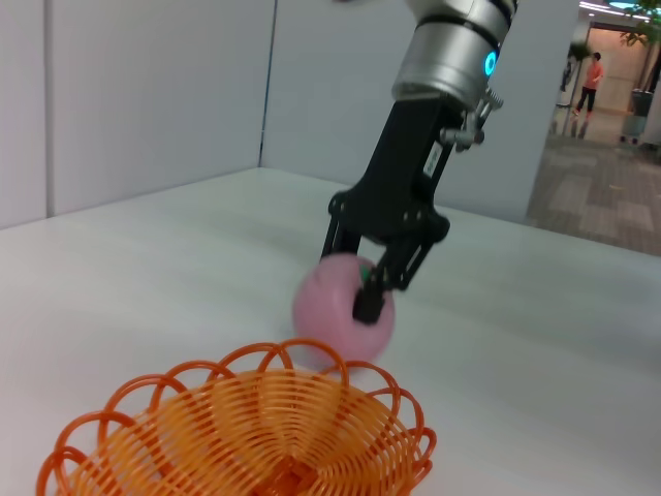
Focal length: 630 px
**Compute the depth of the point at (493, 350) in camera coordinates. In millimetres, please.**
429

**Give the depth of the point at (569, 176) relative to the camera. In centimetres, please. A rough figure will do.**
311

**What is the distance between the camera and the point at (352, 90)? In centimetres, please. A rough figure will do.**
81

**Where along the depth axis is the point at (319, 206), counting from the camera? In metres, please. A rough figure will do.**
0.73

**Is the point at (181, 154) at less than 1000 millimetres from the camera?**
yes

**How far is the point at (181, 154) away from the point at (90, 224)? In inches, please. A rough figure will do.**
7

